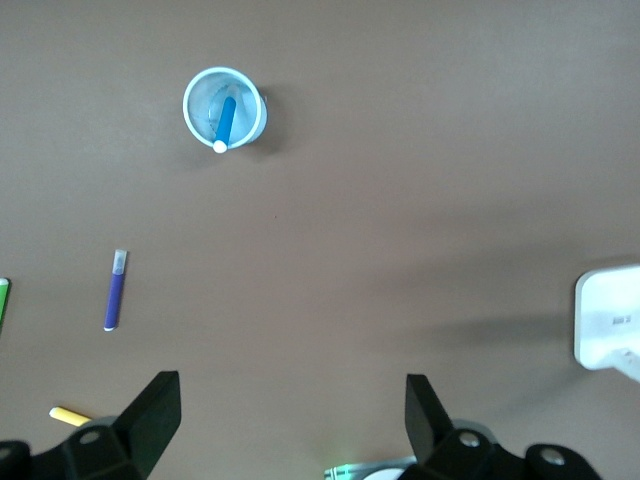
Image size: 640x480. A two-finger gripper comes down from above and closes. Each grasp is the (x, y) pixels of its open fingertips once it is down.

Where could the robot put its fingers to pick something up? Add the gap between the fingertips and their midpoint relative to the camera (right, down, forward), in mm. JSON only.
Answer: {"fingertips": [[204, 139], [245, 139]], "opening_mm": 49, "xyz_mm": [-117, -123, 464]}

